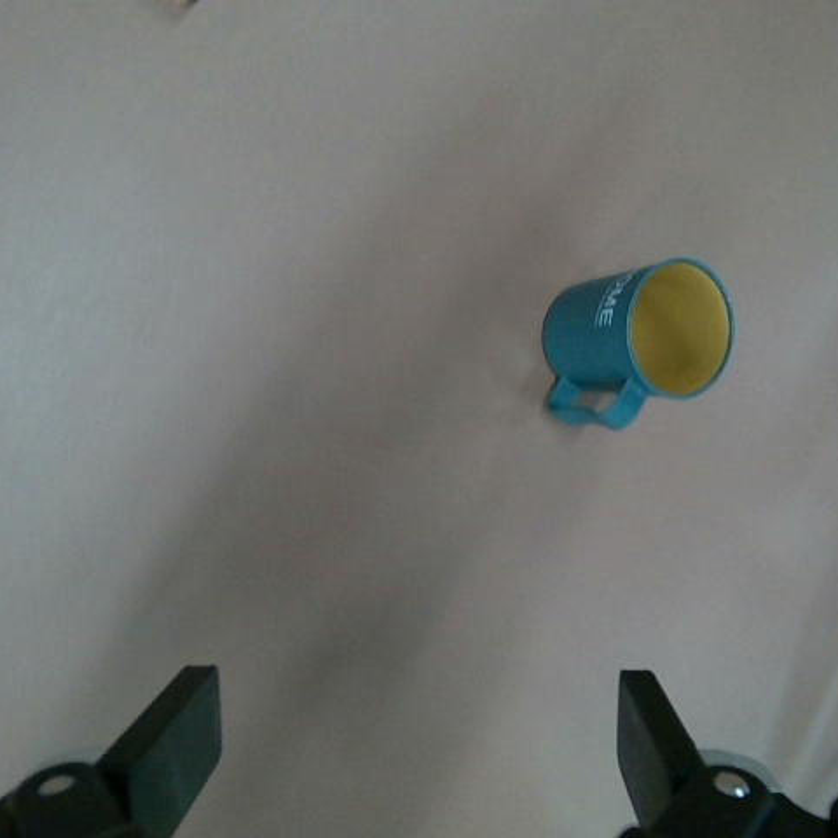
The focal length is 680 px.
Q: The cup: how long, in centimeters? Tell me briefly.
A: close to 11.5cm
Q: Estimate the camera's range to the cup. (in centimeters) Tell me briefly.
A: 37.8cm.
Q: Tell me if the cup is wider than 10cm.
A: No.
